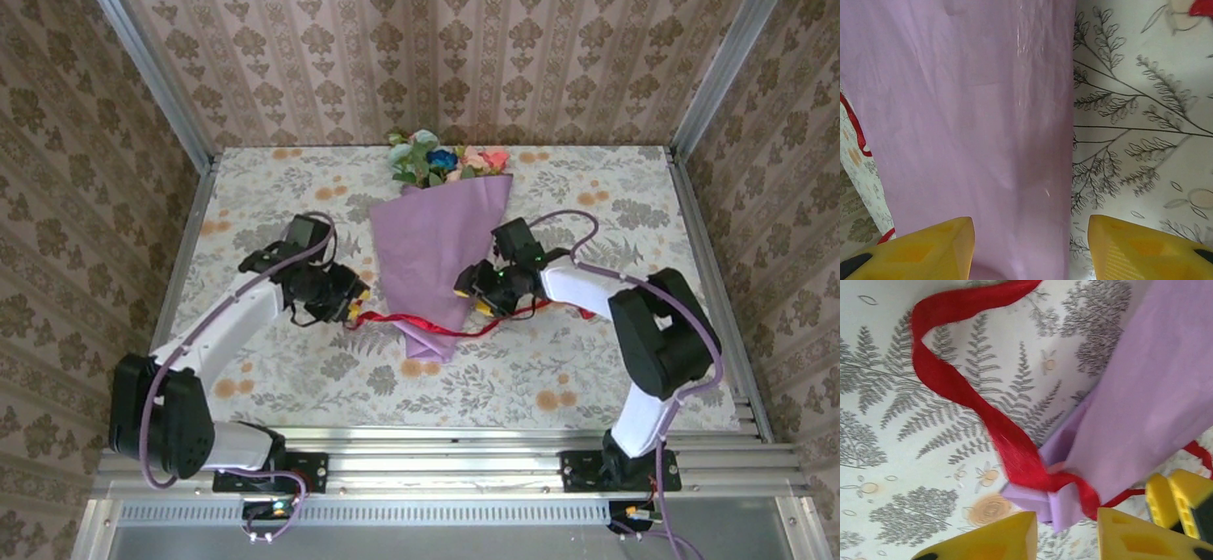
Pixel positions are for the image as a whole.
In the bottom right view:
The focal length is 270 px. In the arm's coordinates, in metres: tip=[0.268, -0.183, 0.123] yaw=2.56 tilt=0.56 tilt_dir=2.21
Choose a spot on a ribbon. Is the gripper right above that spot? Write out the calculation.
Ribbon: pixel (957, 383)
Going straight down, the gripper lands at: (978, 394)
Offset right in the picture ≈ -0.011 m
Offset up in the picture ≈ 0.011 m
Picture right, in the arm's axes = (cos(yaw), sin(yaw)) = (cos(2.56), sin(2.56)) = (-0.836, 0.549)
Picture up, in the arm's axes = (-sin(yaw), cos(yaw)) = (-0.549, -0.836)
Move = offset right × picture right + offset up × picture up = -0.011 × (-0.836, 0.549) + 0.011 × (-0.549, -0.836) = (0.003, -0.015) m
Target = tip + move = (0.268, -0.183) + (0.003, -0.015) = (0.271, -0.198) m
Length of the move = √(0.003² + (-0.015)²) = 0.015 m
Lined up (within 0.02 m)? 0.015 < 0.02, so yes
